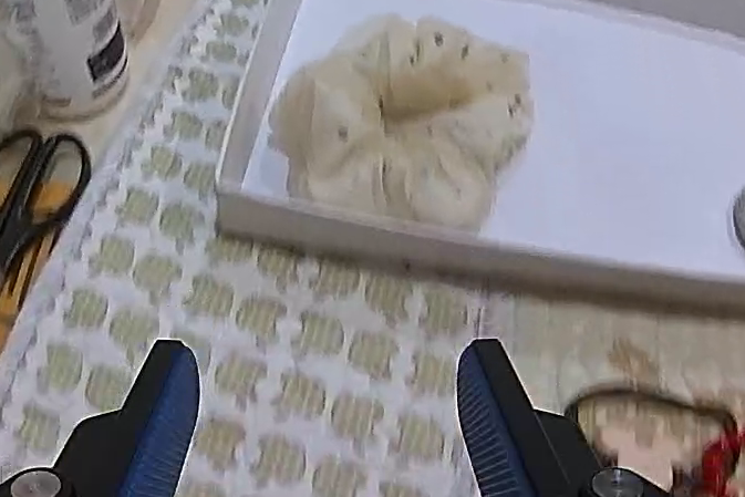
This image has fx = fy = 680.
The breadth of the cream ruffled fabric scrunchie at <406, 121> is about 4.3 inches.
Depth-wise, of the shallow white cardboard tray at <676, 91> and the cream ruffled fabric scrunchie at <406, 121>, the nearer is the cream ruffled fabric scrunchie.
